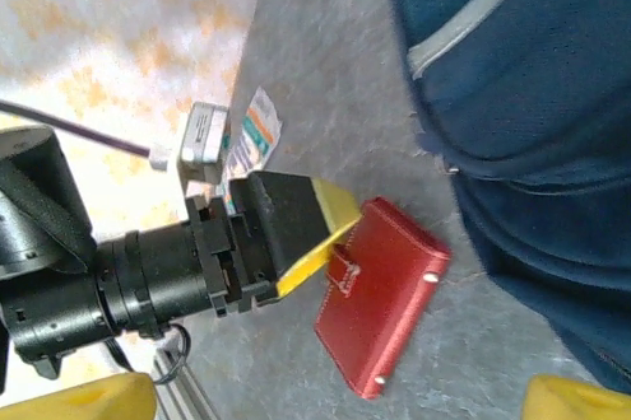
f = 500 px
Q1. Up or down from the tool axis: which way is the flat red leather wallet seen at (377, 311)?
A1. down

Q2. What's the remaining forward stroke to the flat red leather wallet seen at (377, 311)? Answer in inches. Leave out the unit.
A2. 6.7

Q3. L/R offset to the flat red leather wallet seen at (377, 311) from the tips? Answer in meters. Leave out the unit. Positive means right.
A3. 0.023

